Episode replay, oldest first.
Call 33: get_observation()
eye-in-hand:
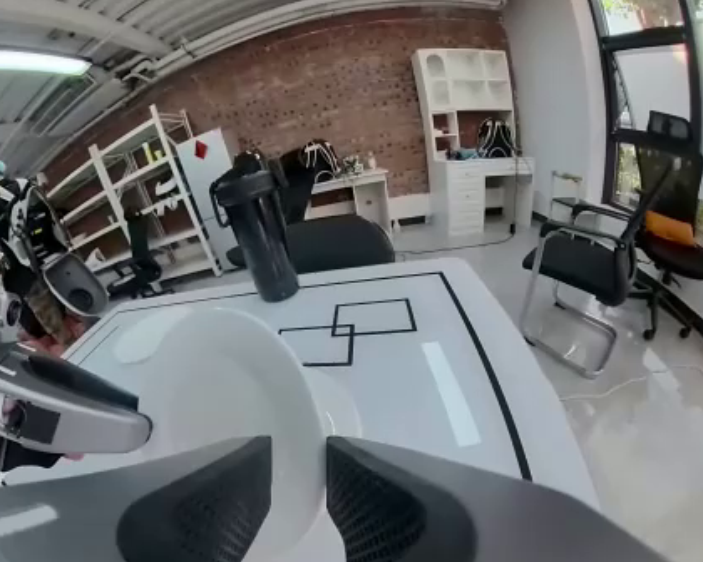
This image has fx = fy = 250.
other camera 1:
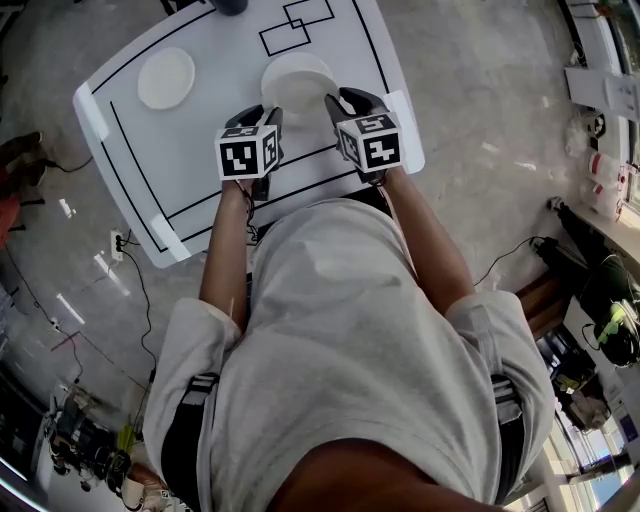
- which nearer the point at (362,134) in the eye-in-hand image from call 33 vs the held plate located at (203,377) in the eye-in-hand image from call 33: the held plate located at (203,377) in the eye-in-hand image from call 33
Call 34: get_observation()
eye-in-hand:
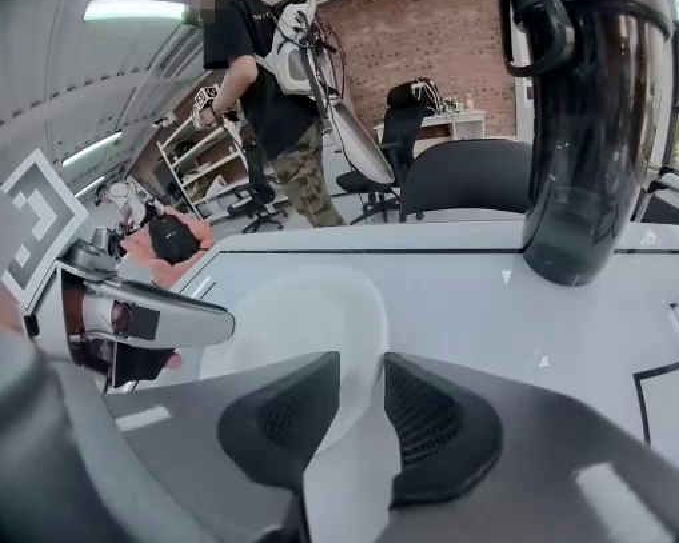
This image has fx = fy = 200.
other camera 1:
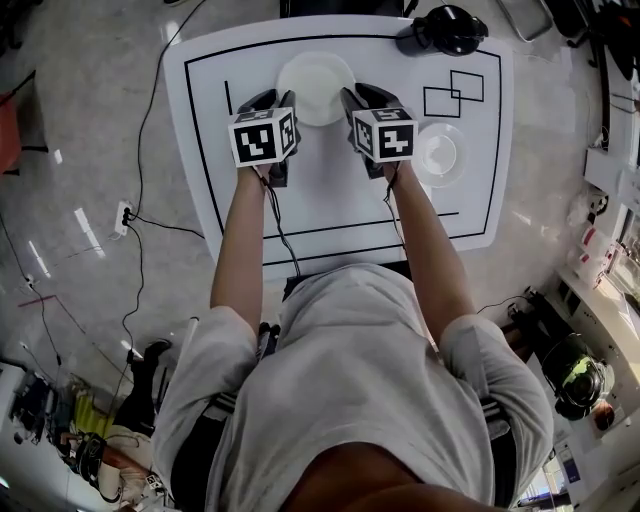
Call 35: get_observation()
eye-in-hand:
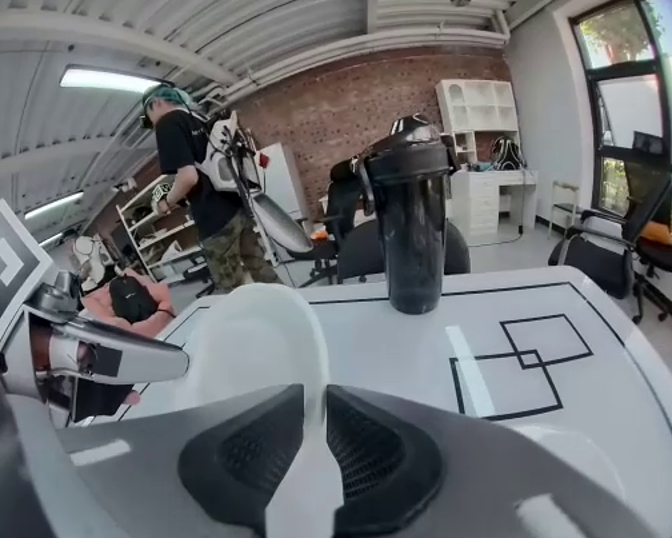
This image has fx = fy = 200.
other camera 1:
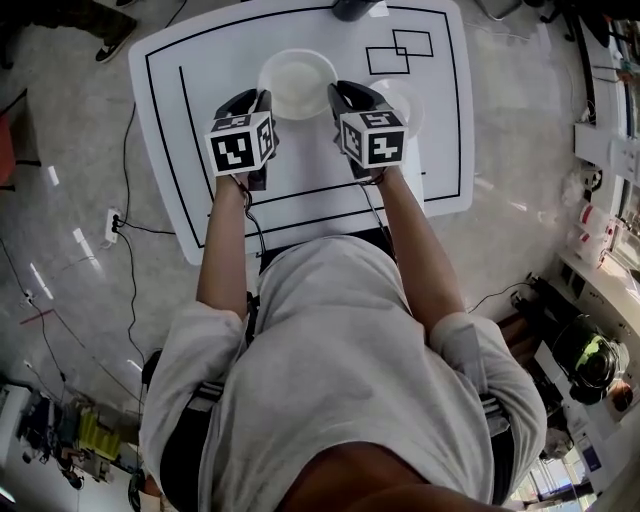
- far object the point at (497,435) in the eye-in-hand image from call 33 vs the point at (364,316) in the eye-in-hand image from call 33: the point at (364,316) in the eye-in-hand image from call 33
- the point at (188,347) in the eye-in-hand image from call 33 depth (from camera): 13cm
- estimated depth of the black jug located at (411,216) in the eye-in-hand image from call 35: 19cm
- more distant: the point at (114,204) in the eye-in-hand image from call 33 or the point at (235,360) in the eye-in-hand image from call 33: the point at (114,204) in the eye-in-hand image from call 33
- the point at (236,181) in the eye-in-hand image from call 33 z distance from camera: 28cm
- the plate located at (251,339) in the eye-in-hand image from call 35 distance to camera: 13cm
